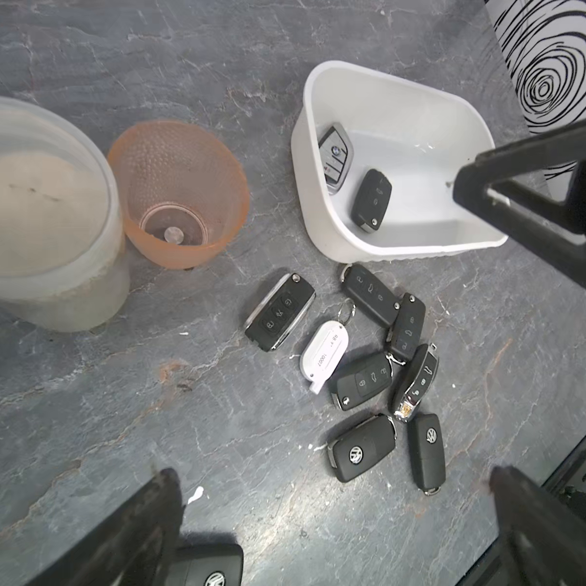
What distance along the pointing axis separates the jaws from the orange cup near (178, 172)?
17.7 cm
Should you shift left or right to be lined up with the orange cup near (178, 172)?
left
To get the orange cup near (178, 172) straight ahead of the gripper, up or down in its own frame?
up
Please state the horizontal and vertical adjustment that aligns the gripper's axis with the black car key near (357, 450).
right by 1.8 cm; down by 14.4 cm
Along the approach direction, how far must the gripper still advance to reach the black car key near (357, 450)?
12.8 cm
